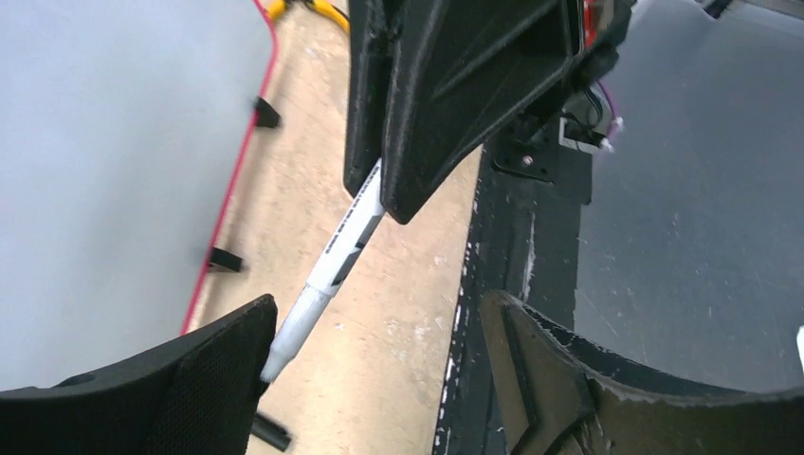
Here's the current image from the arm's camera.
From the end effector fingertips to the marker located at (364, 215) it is 1.6 in.
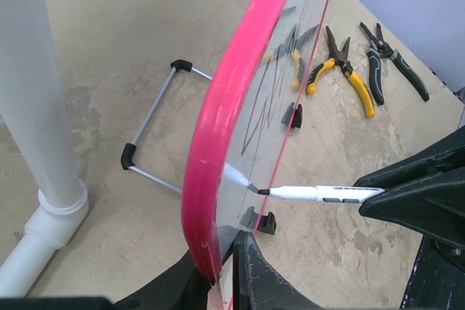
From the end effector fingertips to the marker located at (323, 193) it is 2.8 in.
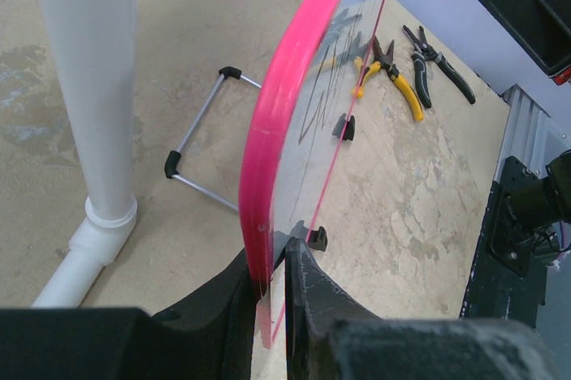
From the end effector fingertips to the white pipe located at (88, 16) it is 4.1 in.
